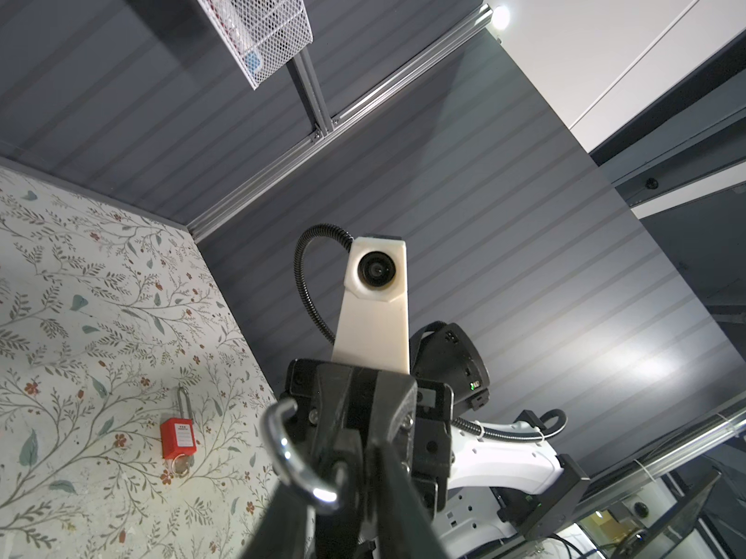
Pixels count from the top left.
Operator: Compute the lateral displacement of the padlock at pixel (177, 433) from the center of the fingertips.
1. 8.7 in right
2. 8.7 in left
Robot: 2
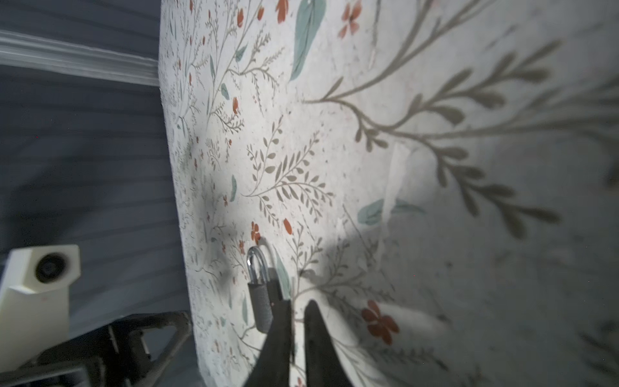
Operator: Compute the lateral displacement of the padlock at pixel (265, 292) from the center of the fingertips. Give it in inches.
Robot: 0.7 in left
